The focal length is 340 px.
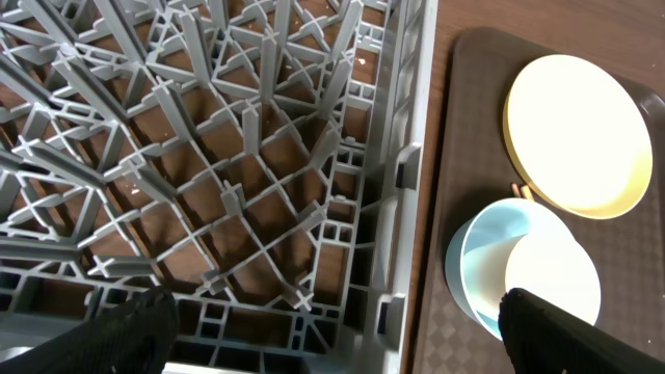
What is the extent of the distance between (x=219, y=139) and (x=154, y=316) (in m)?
0.220

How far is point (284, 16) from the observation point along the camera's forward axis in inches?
10.78

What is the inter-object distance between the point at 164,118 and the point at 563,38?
18.24 inches

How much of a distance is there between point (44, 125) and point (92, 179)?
63 millimetres

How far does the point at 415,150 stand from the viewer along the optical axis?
0.225 meters

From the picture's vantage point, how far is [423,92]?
23.0 centimetres

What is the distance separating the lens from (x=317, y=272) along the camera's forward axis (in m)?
0.280

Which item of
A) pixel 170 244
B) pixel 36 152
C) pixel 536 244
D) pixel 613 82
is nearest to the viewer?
pixel 36 152

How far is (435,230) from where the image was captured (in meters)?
0.313

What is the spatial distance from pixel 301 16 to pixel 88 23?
0.182m

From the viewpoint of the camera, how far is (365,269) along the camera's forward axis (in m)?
0.260

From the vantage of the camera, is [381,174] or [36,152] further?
[381,174]

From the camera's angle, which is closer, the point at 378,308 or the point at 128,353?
the point at 128,353

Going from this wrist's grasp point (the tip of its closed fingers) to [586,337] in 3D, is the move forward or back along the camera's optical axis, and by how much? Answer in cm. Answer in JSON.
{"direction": "back", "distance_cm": 3.0}

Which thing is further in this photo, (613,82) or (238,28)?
(613,82)

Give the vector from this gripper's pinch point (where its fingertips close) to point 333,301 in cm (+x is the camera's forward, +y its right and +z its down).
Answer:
(18.2, -0.1, 6.0)

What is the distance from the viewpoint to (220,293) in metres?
0.258

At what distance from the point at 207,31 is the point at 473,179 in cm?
28.5

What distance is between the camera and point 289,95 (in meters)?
0.307

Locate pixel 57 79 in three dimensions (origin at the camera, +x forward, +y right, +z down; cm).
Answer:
(26.4, -21.9, -8.5)

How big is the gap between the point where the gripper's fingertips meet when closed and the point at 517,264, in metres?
0.181

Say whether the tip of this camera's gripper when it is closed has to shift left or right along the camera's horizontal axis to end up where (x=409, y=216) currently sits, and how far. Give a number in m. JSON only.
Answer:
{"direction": "right", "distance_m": 0.048}

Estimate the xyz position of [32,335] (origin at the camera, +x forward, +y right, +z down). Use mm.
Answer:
(200, -180, 88)

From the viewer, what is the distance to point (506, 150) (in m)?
0.354

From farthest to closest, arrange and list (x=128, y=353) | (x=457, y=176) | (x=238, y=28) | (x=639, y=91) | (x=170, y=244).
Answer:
1. (x=639, y=91)
2. (x=457, y=176)
3. (x=238, y=28)
4. (x=170, y=244)
5. (x=128, y=353)

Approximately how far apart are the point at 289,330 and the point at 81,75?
0.737 ft

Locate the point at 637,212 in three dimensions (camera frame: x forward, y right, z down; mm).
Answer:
(376, 340, 28)
